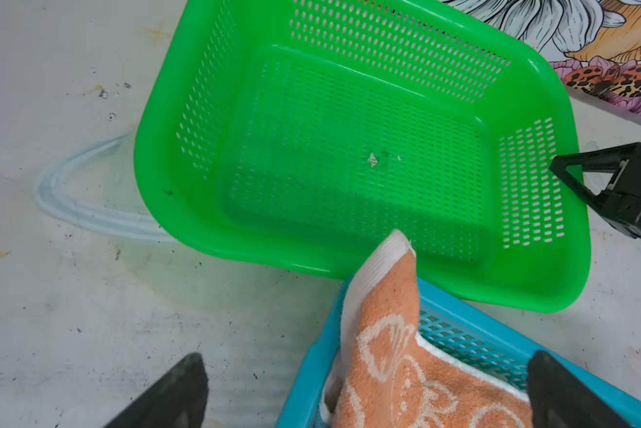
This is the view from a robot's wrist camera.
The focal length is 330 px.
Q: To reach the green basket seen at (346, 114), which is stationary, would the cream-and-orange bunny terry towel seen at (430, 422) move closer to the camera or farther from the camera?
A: farther
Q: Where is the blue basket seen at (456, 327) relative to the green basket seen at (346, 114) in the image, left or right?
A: right
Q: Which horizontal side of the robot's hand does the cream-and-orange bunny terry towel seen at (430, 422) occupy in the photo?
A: right
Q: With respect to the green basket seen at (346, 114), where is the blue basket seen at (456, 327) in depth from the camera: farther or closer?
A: closer
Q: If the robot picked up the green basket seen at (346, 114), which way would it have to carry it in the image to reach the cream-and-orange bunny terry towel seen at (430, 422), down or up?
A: down
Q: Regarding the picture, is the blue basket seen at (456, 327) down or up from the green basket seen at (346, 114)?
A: down
